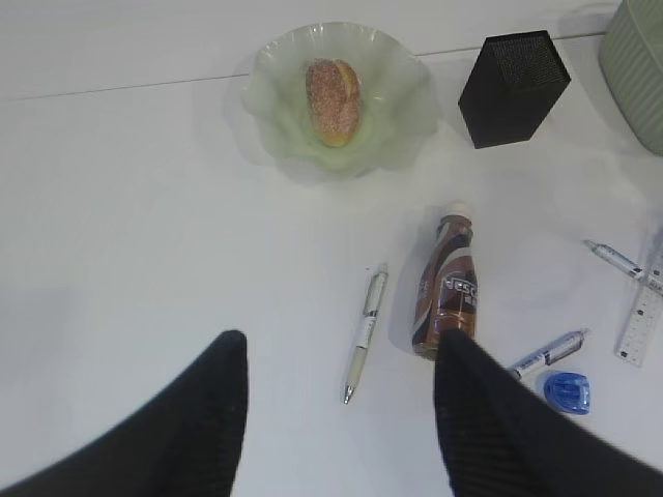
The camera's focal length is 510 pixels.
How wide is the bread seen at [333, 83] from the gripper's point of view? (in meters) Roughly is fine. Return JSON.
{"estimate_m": 0.06}
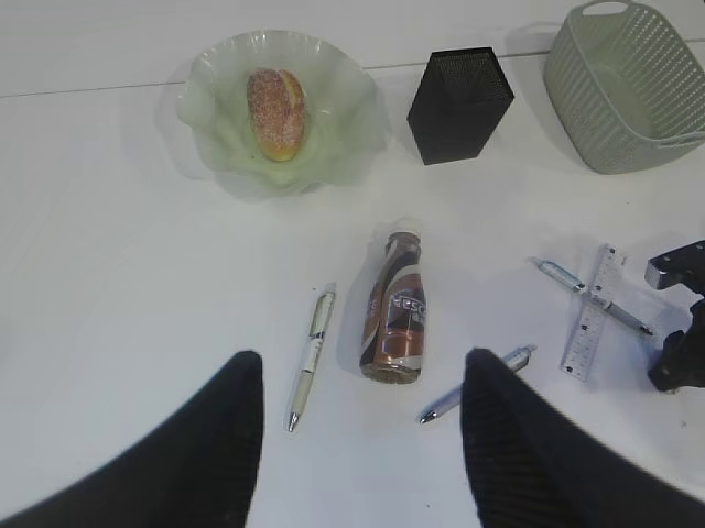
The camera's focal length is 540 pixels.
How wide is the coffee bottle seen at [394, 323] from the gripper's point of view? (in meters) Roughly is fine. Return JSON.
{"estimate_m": 0.05}
